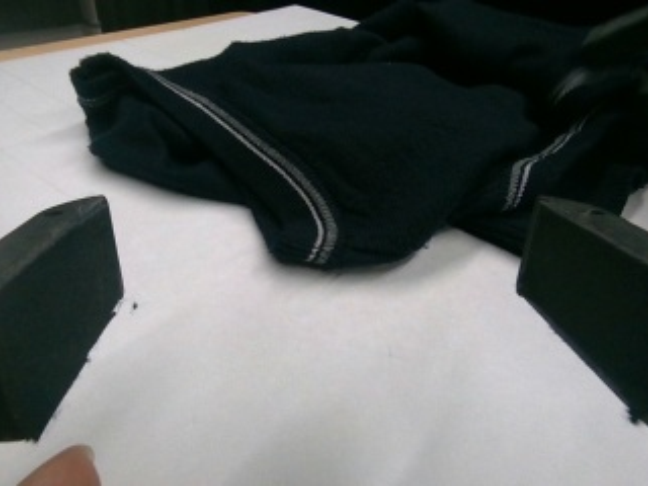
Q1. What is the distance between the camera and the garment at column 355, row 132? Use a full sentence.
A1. Relative to the camera, the garment at column 355, row 132 sits at a depth of 21.5 cm.

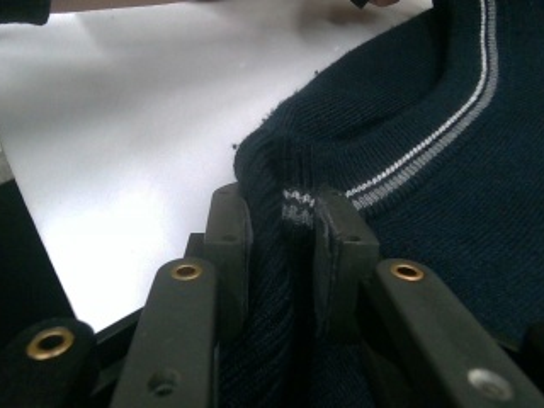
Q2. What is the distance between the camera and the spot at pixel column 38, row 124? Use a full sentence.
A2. Relative to the camera, the spot at pixel column 38, row 124 sits at a depth of 14.4 cm.

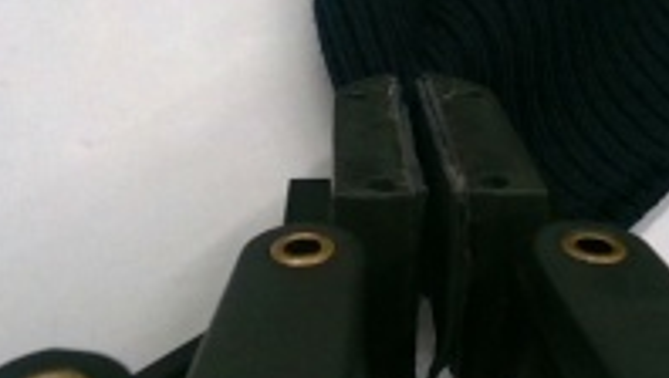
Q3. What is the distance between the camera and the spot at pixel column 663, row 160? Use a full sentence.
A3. Relative to the camera, the spot at pixel column 663, row 160 sits at a depth of 12.6 cm.

